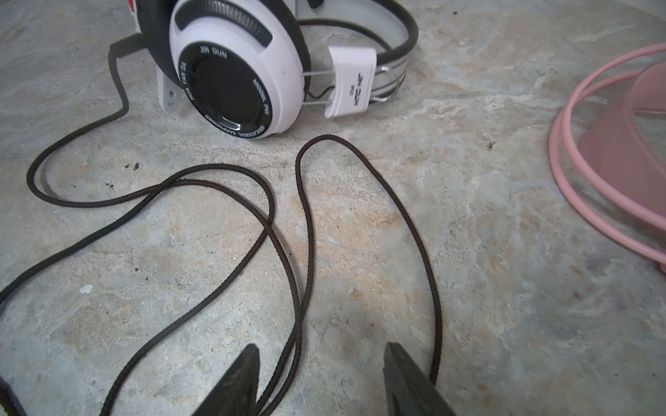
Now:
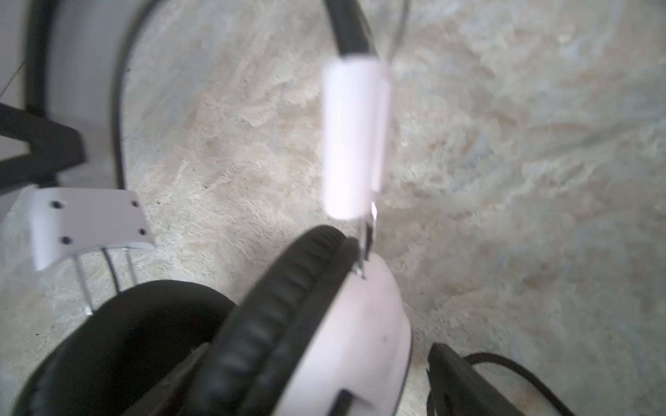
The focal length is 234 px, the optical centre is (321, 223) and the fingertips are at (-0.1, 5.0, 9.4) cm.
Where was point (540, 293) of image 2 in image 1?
[415, 165]
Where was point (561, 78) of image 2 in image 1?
[455, 62]
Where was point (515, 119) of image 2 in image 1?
[426, 75]
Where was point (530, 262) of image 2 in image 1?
[414, 149]
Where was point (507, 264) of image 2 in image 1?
[401, 148]
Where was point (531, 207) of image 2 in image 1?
[422, 121]
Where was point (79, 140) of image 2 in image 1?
out of view
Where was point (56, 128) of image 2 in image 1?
out of view
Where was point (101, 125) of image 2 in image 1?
out of view
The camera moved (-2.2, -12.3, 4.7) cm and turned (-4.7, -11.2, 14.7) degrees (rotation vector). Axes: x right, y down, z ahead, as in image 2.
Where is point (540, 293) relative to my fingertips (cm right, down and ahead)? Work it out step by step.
Match in image 1: (415, 165)
Lens distortion: small
With the camera's turn undone = (415, 165) rotated by (4.7, 11.2, -14.7) degrees = (453, 106)
Parallax in y = 106 − 293 = -187 px
Pixels from centre = 106 − 223 = -117 px
Depth = (focal length × move down − pixels from centre × move ahead) / parallax = (234 × (-12.3) − (-117) × 4.7) / (-187) = (-2878.2 − (-549.9)) / (-187) = -2328.3 / (-187) = 12.5 cm
Right of the camera ≈ 11.8 cm
Down from the camera ≈ 3.5 cm
From the fingertips = (right, down, depth) − fingertips = (11.8, 3.5, 12.5) − (-0.1, 5.0, 9.4) = (11.9, -1.5, 3.1) cm
Would the fingertips close on that exact spot? no
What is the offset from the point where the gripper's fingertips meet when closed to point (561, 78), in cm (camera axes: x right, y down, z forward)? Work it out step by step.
Match in image 1: (455, 62)
Lens distortion: small
With the camera's turn undone = (455, 62) rotated by (4.7, 11.2, -14.7) degrees = (476, -35)
Parallax in y = -35 − 78 = -113 px
Pixels from centre = -35 − 223 = -258 px
Depth = (focal length × move down − pixels from centre × move ahead) / parallax = (234 × (-12.3) − (-258) × 4.7) / (-113) = (-2878.2 − (-1212.6)) / (-113) = -1665.6 / (-113) = 14.7 cm
Right of the camera ≈ 15.1 cm
Down from the camera ≈ -8.5 cm
From the fingertips = (right, down, depth) − fingertips = (15.1, -8.5, 14.7) − (-0.1, 5.0, 9.4) = (15.2, -13.5, 5.3) cm
Would the fingertips close on that exact spot? no
